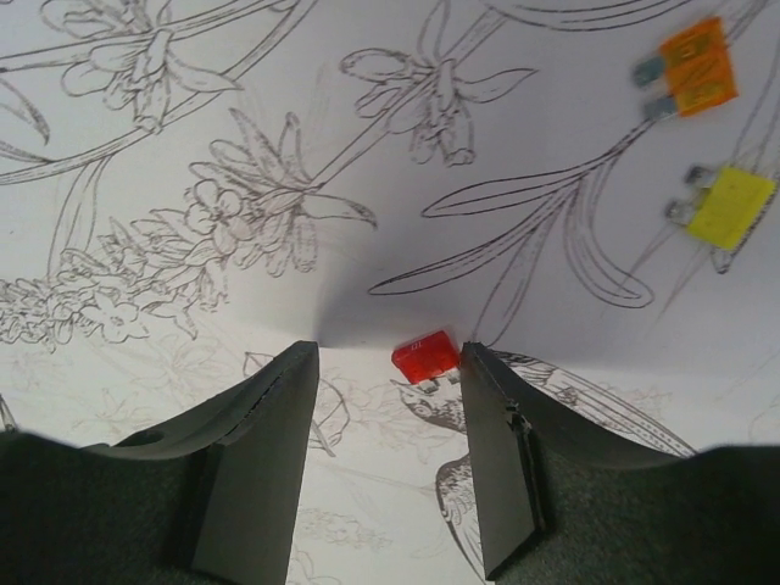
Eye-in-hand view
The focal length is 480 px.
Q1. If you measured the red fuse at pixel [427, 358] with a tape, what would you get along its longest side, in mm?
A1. It's 19 millimetres long.

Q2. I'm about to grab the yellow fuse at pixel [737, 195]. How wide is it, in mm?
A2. 14 millimetres or so.

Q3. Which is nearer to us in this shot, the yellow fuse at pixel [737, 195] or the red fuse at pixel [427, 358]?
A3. The nearer one is the yellow fuse.

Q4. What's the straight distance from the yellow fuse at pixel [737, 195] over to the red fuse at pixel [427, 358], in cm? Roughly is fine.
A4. Just about 9 centimetres.

